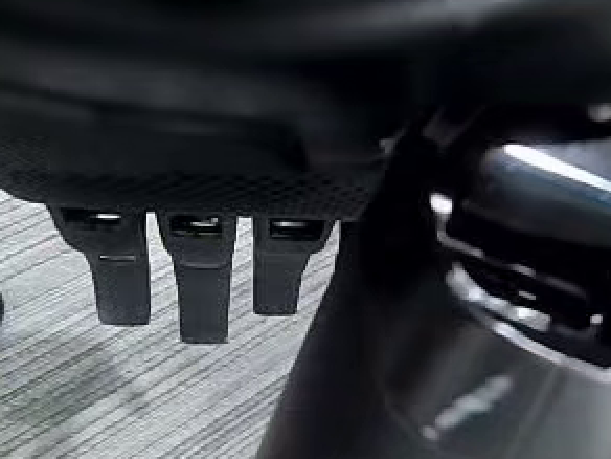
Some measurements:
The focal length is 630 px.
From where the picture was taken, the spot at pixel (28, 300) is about 59.0 centimetres away.
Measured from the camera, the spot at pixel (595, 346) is 5.6 centimetres away.
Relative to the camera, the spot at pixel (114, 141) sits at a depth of 6.5 centimetres.
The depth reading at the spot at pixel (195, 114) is 6.0 centimetres.
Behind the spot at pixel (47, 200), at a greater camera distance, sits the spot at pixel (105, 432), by 51.3 centimetres.
